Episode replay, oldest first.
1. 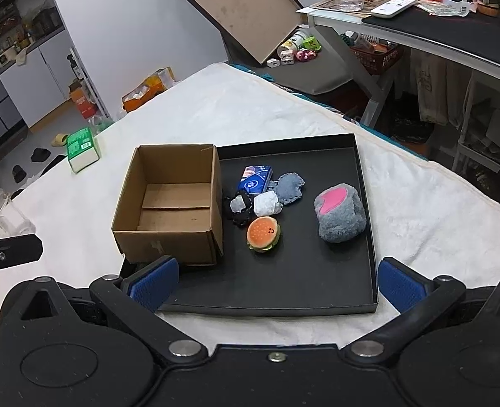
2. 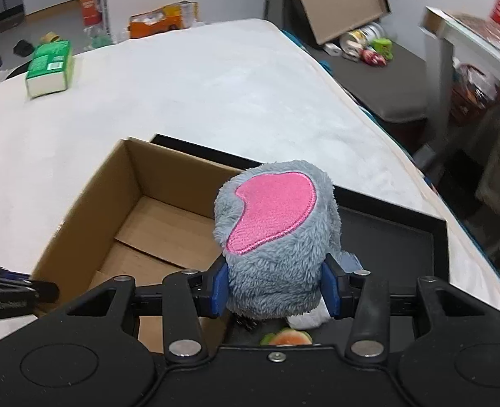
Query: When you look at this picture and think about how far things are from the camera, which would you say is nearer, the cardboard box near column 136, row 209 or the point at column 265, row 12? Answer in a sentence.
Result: I'd say the cardboard box near column 136, row 209.
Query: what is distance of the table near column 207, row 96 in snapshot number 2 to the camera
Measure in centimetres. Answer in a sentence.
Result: The table near column 207, row 96 in snapshot number 2 sits about 48.4 cm away.
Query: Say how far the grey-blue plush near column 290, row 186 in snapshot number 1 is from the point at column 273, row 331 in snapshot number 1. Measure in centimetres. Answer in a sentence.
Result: I get 23.3 cm.
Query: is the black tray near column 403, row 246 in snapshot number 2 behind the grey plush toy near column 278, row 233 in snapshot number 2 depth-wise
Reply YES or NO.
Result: YES.
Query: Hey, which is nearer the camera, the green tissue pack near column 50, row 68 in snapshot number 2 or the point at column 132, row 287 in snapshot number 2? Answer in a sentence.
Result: The point at column 132, row 287 in snapshot number 2 is closer to the camera.
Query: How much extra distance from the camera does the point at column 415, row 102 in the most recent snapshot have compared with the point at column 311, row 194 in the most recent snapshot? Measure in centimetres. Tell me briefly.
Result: Roughly 43.7 cm.
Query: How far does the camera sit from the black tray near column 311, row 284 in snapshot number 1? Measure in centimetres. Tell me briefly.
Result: Maybe 40.0 cm.
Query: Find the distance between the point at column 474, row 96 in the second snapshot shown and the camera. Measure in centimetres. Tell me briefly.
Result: About 52.4 cm.
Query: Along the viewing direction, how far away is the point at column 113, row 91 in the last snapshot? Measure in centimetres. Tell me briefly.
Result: About 49.0 cm from the camera.
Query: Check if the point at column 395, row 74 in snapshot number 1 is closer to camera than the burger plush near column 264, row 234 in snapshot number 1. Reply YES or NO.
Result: NO.
